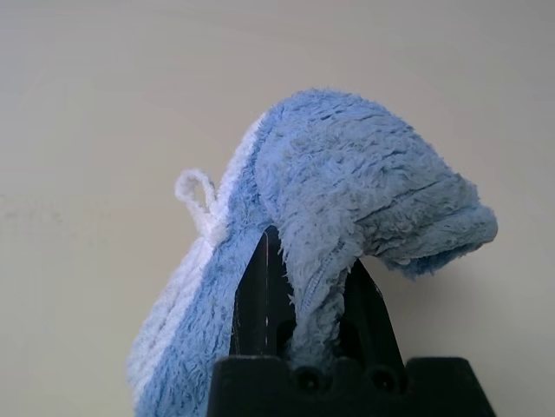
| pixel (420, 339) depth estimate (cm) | 20.2 |
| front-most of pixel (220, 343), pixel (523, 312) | pixel (220, 343) |
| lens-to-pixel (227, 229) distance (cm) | 12.2 |
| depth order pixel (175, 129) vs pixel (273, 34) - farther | pixel (273, 34) |
